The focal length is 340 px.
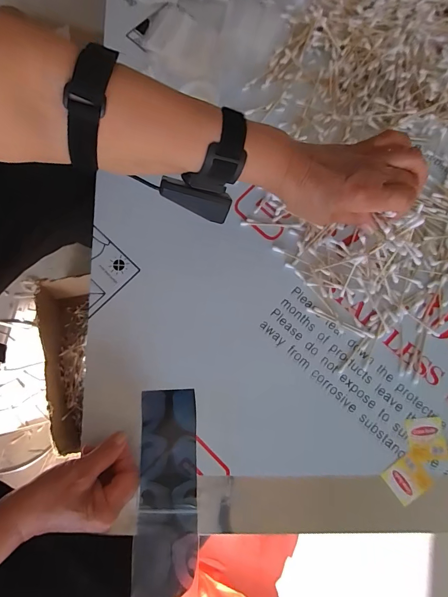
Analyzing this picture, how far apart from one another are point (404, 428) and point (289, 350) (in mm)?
147

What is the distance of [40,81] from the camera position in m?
0.212

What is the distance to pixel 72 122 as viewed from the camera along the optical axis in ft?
0.762

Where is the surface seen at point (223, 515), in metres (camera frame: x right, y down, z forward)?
(-0.002, 0.229, 0.359)

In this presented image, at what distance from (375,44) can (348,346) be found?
396mm

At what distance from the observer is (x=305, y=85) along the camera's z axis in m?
0.483

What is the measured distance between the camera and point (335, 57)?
1.617ft

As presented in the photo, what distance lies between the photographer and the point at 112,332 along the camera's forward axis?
16.06 inches

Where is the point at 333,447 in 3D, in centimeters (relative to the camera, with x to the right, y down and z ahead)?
(11.7, 16.3, 38.4)

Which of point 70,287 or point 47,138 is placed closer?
point 47,138

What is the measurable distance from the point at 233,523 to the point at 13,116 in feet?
1.336

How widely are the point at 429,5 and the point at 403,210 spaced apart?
0.376 meters

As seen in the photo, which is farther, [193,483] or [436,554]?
[436,554]

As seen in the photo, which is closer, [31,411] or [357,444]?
[357,444]

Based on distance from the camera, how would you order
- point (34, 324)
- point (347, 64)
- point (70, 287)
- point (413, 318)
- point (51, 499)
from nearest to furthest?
point (51, 499), point (413, 318), point (347, 64), point (70, 287), point (34, 324)

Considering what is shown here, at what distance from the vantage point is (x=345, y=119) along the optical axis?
1.543ft

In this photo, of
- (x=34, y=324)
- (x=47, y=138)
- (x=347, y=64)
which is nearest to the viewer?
(x=47, y=138)

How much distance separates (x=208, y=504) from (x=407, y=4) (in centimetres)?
67.8

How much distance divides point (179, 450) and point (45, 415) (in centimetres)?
55.8

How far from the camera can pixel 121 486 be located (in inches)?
12.05

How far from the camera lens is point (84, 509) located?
28.1 centimetres

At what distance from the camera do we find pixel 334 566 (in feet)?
2.569

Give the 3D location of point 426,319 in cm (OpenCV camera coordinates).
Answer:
(23.1, 2.5, 42.2)
